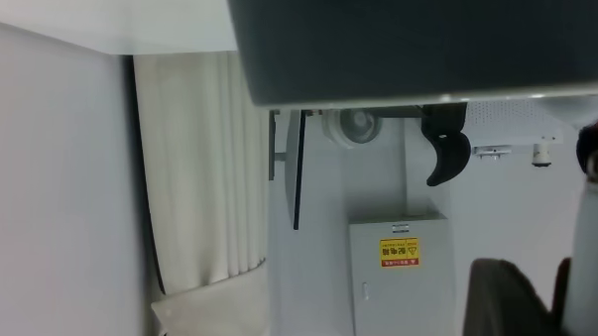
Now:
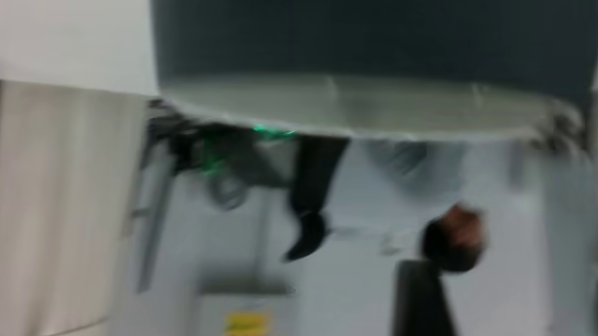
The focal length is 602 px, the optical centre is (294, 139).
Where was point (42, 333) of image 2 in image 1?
[214, 279]
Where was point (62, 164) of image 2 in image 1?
[203, 124]
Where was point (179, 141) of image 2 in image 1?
hidden
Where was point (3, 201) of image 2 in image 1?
[158, 166]
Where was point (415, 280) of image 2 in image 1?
on the gripper
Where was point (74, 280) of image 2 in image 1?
[233, 228]
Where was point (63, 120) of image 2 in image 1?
[196, 83]
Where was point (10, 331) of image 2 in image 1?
[186, 280]
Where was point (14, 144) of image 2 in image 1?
[157, 112]
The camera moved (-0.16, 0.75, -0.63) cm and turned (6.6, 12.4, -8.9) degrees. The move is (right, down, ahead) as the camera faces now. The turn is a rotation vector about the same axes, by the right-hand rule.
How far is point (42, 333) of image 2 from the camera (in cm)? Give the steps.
Same point in image 1: (214, 279)
Lens distortion: small
Without the rotation = (214, 279) rotated by (-6.6, -12.4, 8.9) degrees = (41, 339)
Disparity in y = 339 - 333 = 6 px, too small to triangulate
Estimated depth ≈ 78.2 cm
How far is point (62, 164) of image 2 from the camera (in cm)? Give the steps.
Same point in image 1: (203, 124)
Lens distortion: small
Without the rotation = (203, 124) rotated by (-6.6, -12.4, 8.9) degrees = (61, 169)
Disparity in y = 169 - 164 = 5 px, too small to triangulate
Estimated depth ≈ 77.5 cm
